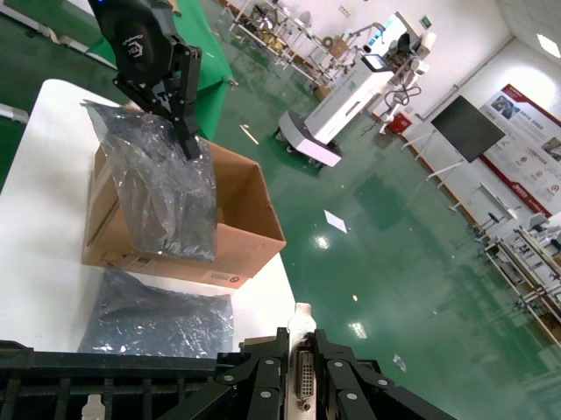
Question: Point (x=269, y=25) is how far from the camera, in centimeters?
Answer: I'd estimate 570.9 cm.

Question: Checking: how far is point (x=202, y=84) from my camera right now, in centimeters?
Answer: Approximately 154.6 cm.

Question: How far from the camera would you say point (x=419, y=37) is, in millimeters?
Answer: Looks like 3103 mm.

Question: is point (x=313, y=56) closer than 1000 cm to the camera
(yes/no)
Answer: Yes.

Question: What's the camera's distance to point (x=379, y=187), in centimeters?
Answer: It's 492.6 cm away.

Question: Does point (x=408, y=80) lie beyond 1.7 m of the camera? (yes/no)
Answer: Yes.

